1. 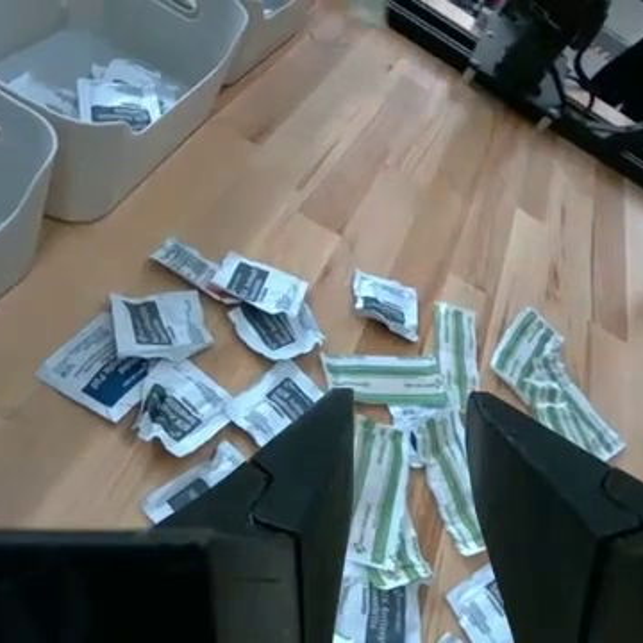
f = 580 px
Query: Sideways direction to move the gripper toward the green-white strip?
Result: Right
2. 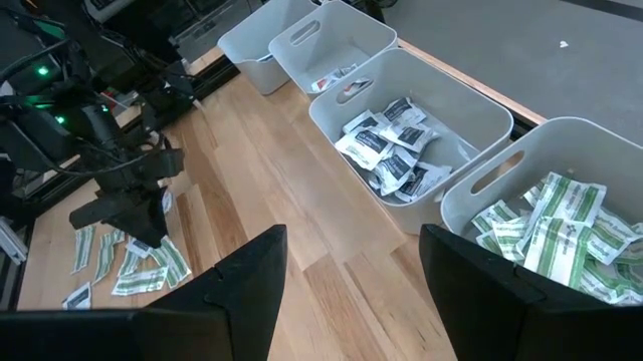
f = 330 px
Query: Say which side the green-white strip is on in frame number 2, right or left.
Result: Right
